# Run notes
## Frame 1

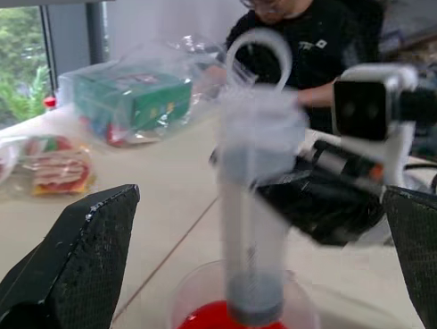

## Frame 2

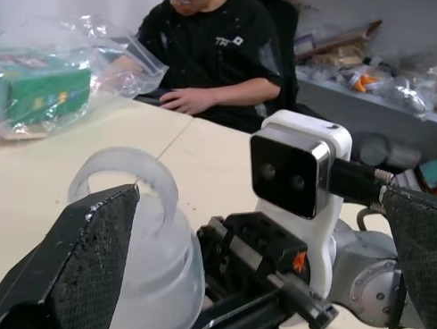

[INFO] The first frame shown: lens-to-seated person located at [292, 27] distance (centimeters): 113.7
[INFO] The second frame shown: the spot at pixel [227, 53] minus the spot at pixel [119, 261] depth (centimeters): 100.9
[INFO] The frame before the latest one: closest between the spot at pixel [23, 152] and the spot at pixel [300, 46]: spot at pixel [23, 152]
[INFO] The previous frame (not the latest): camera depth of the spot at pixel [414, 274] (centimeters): 8.4
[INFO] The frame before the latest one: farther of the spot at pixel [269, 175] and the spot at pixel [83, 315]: spot at pixel [269, 175]
